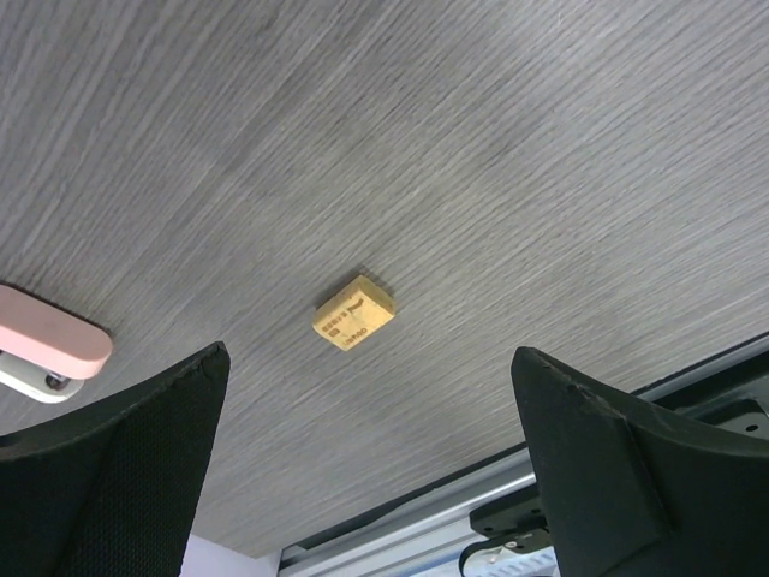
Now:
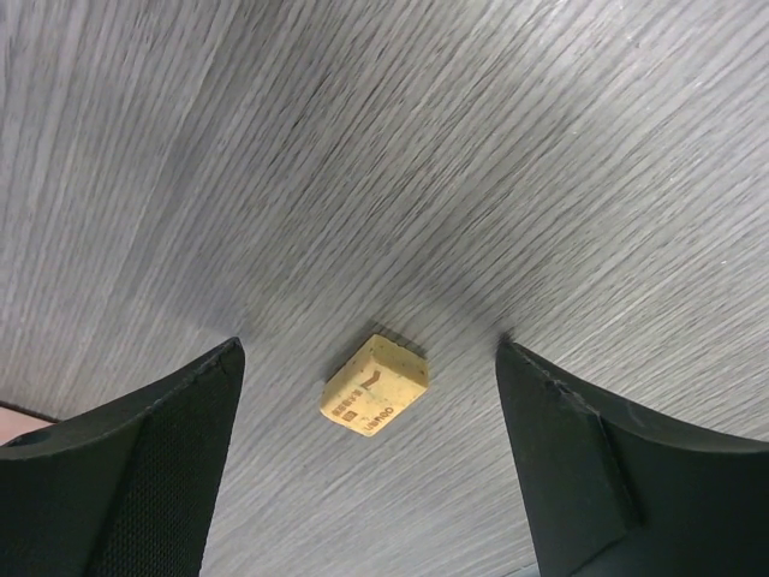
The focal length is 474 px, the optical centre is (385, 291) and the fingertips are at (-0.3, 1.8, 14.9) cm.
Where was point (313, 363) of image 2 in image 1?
[311, 292]
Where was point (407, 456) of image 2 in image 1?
[366, 375]
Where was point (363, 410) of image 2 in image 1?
[345, 328]
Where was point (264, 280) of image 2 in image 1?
[290, 225]
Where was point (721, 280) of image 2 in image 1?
[591, 264]
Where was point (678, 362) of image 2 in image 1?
[561, 318]
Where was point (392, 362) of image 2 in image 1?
[372, 295]
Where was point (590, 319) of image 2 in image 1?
[508, 280]
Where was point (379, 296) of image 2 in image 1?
[369, 246]
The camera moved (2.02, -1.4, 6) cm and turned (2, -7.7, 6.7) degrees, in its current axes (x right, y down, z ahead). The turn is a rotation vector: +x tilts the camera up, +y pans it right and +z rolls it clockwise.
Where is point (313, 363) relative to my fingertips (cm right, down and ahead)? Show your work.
Same point in image 1: (311, 292)
Lens distortion: small
Corrected for the turn = (311, 292) rotated by (-2, 7.7, -6.7) degrees = (377, 313)
Parallax in x = 377 - 313 = 64 px
Pixels from centre = 377 - 385 = -8 px
Depth = (focal length × move right - pixels from centre × move ahead) / parallax = (474 × 2.02 - (-8) × 6) / 64 = (957.48 - (-48)) / 64 = 1005.48 / 64 = 15.7 cm
Right of the camera = (x - centre x) × depth / focal length = (313 - 385) × 15.7 / 474 = -2.4 cm
Down from the camera = (y - centre y) × depth / focal length = (363 - 291) × 15.7 / 474 = 2.4 cm
From the fingertips = (right, down, depth) - fingertips = (-2.4, 2.4, 15.7) - (-0.3, 1.8, 14.9) = (-2.1, 0.6, 0.8) cm
Is that point where the fingertips would close? maybe
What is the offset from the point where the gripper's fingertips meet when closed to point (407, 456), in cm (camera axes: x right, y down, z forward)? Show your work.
Same point in image 1: (366, 375)
Lens distortion: small
Corrected for the turn = (366, 375) rotated by (-2, 7.7, -6.7) degrees = (441, 391)
Parallax in y = 391 - 456 = -65 px
Pixels from centre = 391 - 291 = 100 px
Depth = (focal length × move down - pixels from centre × move ahead) / parallax = (474 × (-1.4) - 100 × 6) / (-65) = (-663.6 - 600) / (-65) = -1263.6 / (-65) = 19.4 cm
Right of the camera = (x - centre x) × depth / focal length = (407 - 385) × 19.4 / 474 = 0.9 cm
Down from the camera = (y - centre y) × depth / focal length = (456 - 291) × 19.4 / 474 = 6.8 cm
From the fingertips = (right, down, depth) - fingertips = (0.9, 6.8, 19.4) - (-0.3, 1.8, 14.9) = (1.2, 5.0, 4.5) cm
Is that point where the fingertips would close? no
